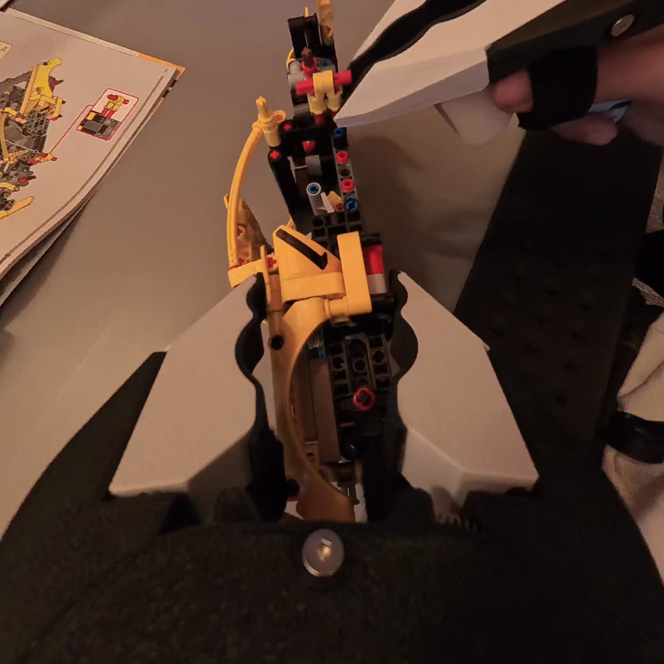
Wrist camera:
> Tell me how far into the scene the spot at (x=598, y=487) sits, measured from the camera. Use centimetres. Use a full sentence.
The distance from the camera to the spot at (x=598, y=487) is 6.4 cm.
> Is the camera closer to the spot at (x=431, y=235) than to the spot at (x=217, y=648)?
no
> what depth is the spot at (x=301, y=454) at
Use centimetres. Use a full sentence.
The photo places the spot at (x=301, y=454) at a depth of 11.1 cm.
